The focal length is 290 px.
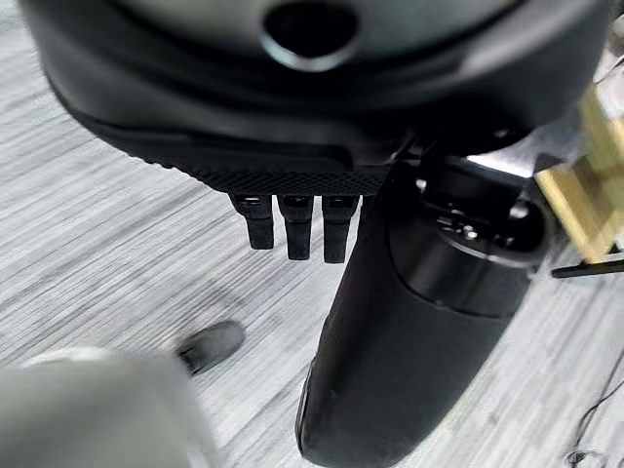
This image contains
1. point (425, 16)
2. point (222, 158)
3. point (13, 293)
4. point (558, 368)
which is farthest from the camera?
point (558, 368)

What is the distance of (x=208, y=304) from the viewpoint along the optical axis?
0.533 meters

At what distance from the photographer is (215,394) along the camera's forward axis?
52.2 cm

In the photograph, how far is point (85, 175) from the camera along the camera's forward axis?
1.642 ft

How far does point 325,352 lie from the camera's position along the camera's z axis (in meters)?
0.074

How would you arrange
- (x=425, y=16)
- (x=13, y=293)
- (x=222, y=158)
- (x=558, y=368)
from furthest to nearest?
1. (x=558, y=368)
2. (x=13, y=293)
3. (x=222, y=158)
4. (x=425, y=16)

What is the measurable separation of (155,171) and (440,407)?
0.605 m

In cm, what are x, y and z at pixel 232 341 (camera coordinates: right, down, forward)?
(-17.1, 17.4, 53.5)

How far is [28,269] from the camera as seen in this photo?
1.515 feet

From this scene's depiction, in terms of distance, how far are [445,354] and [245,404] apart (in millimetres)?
577

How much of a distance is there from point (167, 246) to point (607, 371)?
1416 mm

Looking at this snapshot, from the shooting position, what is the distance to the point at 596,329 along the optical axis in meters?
1.000

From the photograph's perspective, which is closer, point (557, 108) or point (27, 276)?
point (557, 108)

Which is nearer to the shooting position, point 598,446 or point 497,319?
point 497,319

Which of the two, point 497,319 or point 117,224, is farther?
point 117,224

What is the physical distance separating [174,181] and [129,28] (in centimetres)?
57.2

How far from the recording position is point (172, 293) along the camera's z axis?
517 millimetres

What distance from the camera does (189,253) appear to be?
53.4 cm

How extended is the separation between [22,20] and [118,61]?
0.763 metres

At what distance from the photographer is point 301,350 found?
59.1 cm

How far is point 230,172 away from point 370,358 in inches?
2.08

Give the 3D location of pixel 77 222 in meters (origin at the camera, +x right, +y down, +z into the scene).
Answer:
(-0.417, -0.039, 0.492)

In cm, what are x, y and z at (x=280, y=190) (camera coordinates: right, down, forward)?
(-1.4, -1.6, 8.7)
